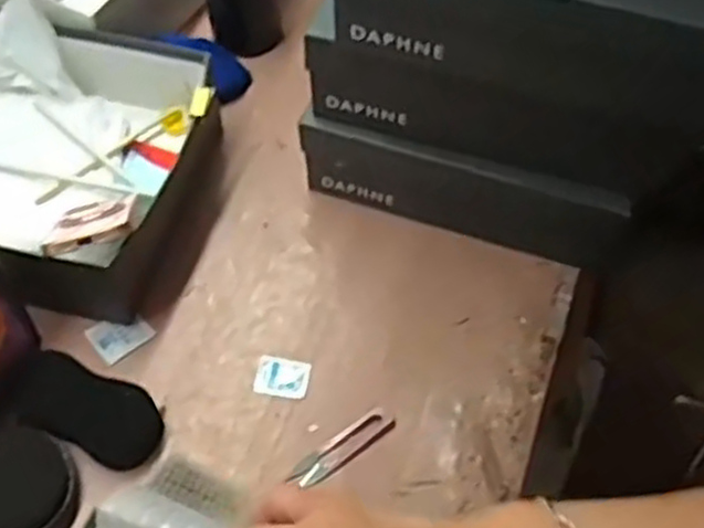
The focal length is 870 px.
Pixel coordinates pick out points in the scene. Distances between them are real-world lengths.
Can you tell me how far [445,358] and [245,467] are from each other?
204 mm

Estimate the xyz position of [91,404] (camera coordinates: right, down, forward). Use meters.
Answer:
(-0.217, 0.117, 0.711)

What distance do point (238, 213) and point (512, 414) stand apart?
33.2 centimetres

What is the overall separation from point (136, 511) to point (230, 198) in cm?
36.8

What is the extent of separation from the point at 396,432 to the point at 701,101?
0.341m

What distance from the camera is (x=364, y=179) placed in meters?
0.814

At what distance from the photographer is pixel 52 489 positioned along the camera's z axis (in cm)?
66.3

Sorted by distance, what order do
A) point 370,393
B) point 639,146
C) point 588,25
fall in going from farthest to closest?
point 370,393
point 639,146
point 588,25

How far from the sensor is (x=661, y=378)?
1.081 m

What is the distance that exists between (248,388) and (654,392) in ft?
1.913

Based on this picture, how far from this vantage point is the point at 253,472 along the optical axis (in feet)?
2.285

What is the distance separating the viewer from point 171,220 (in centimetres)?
78.9

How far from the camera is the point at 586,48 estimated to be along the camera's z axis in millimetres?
615

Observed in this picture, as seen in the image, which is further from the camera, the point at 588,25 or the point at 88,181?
the point at 88,181

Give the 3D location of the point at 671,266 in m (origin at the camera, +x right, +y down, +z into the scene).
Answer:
(0.479, 0.006, 1.312)

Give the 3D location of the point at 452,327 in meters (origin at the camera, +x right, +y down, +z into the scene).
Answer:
(0.092, 0.059, 0.794)

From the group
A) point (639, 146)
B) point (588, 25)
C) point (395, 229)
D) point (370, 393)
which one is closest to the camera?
point (588, 25)

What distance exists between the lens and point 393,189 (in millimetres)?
828

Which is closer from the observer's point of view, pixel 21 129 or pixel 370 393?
pixel 370 393

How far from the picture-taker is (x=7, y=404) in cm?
70.9

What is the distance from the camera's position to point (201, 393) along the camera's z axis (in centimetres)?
74.3

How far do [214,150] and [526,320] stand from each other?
349 millimetres

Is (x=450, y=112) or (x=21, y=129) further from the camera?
(x=21, y=129)
